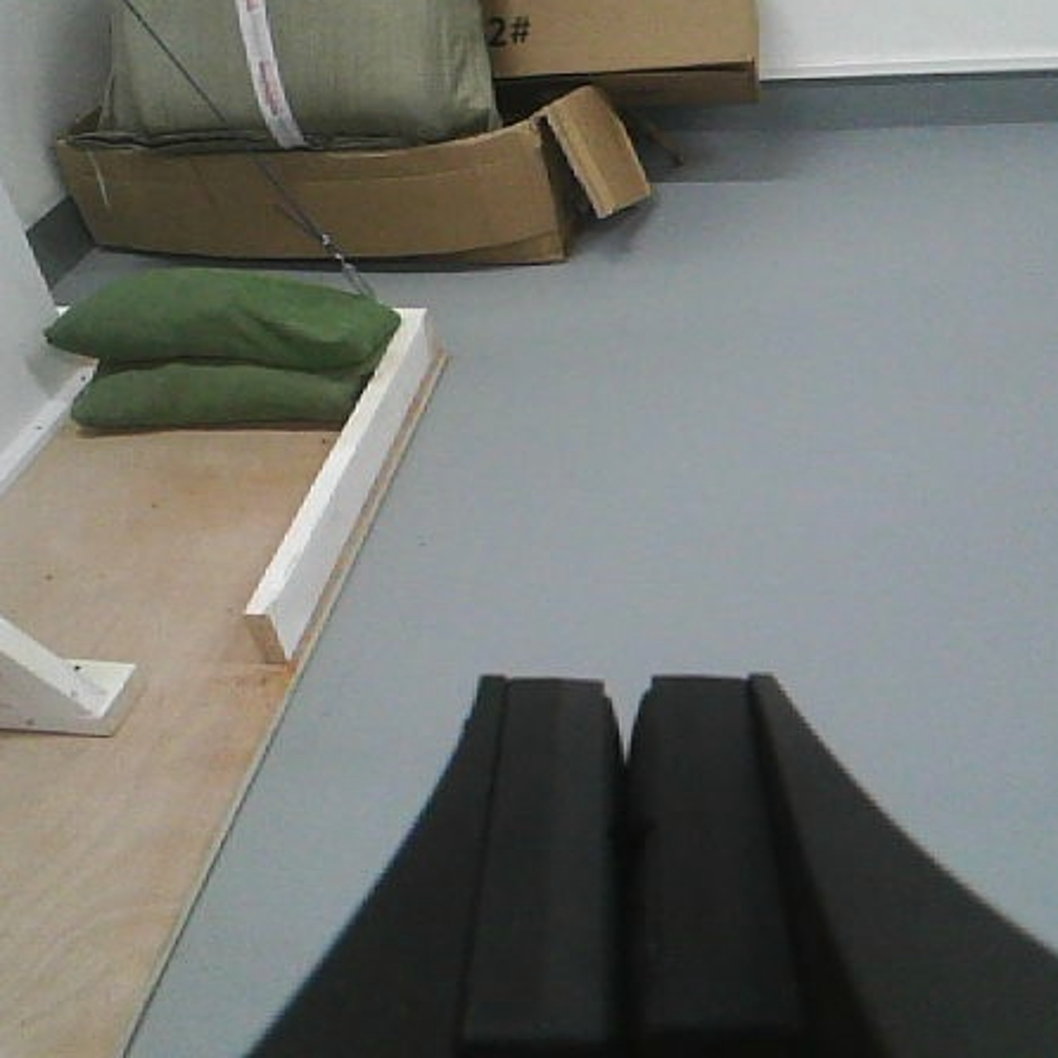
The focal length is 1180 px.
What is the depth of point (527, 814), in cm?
11.0
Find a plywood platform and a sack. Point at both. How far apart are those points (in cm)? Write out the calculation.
Plywood platform: at (39, 862), depth ≈ 116.2 cm
Sack: at (319, 27), depth ≈ 186.5 cm
Offset in the image plane ≈ 107.4 cm
Depth offset = 186.5 - 116.2 = 70.3 cm
Distance = sqrt(offset in the image plane^2 + depth offset^2) = sqrt(107.4^2 + 70.3^2) = 128.4 cm
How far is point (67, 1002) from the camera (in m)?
1.041
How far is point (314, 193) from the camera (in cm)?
202.9
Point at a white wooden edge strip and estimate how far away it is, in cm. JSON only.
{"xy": [290, 589], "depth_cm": 135.1}
